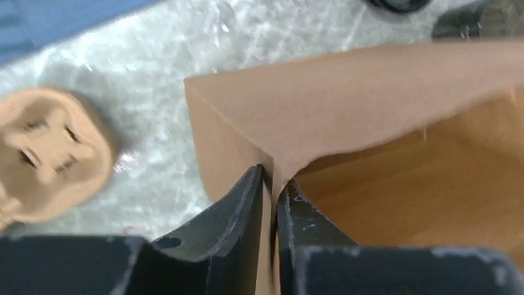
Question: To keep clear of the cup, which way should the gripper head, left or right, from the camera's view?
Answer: left

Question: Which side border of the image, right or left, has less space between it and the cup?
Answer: right

